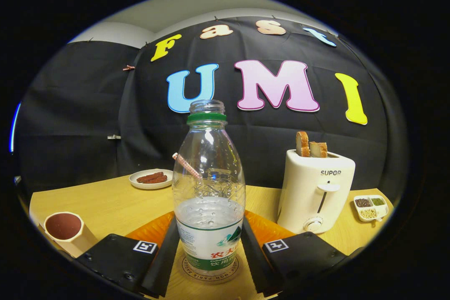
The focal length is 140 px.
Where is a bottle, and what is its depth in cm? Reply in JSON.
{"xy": [208, 180], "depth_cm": 9.3}
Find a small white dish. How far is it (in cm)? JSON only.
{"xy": [143, 186], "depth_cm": 42.0}
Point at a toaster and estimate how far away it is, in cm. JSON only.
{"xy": [318, 176], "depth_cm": 14.4}
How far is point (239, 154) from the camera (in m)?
0.554
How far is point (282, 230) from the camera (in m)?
0.085
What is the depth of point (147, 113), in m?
0.797
